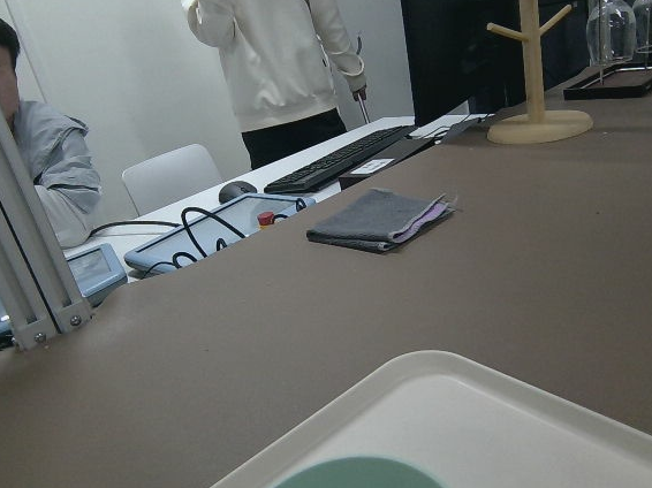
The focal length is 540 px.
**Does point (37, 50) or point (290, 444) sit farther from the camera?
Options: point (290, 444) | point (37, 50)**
point (37, 50)

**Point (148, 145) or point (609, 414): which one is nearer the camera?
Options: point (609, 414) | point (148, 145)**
point (609, 414)

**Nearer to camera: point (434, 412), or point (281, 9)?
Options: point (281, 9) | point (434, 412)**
point (434, 412)

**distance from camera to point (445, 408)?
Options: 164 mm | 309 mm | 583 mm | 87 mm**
309 mm

